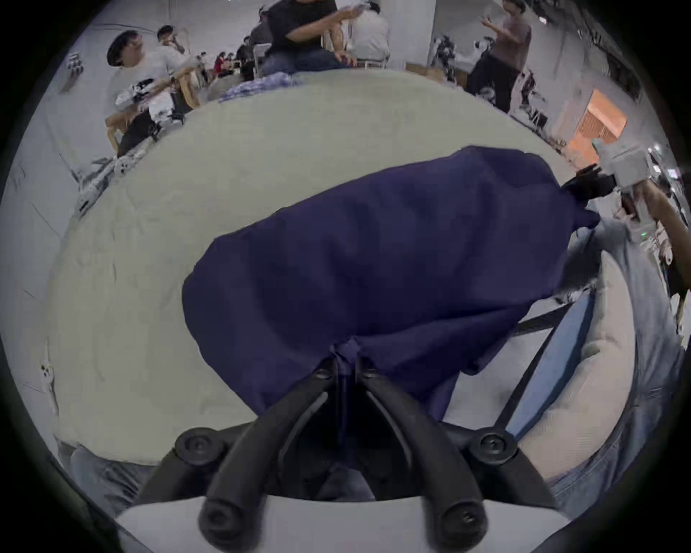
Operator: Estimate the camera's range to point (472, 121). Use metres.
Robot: 0.362 metres
